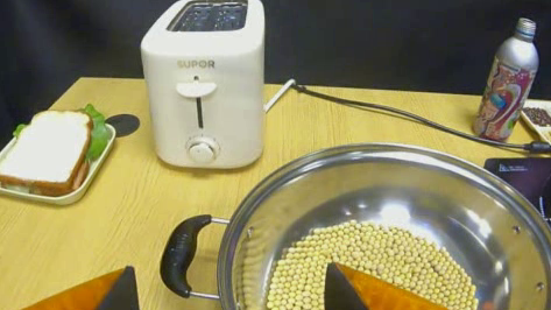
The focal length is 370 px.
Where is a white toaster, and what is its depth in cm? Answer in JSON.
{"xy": [203, 40], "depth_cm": 33.9}
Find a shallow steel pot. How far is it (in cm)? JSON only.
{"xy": [415, 189], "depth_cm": 30.7}
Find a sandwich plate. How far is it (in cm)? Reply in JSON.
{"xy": [12, 191], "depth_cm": 32.8}
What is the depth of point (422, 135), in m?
0.450
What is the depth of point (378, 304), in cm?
10.8
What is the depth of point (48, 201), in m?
0.330
